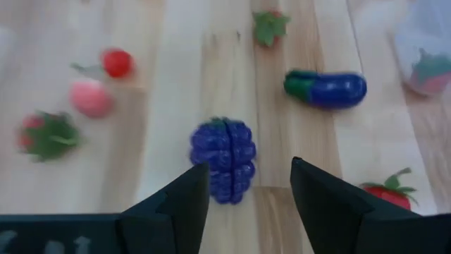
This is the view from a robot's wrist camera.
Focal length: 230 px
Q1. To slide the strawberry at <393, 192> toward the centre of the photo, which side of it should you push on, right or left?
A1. right

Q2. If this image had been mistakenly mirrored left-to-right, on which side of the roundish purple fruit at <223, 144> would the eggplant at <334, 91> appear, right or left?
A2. left

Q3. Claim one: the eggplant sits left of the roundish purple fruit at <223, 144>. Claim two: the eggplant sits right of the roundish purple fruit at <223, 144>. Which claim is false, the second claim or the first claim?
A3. the first claim

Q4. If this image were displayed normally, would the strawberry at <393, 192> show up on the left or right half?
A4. right

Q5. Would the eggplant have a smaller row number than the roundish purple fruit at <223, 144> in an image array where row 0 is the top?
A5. yes

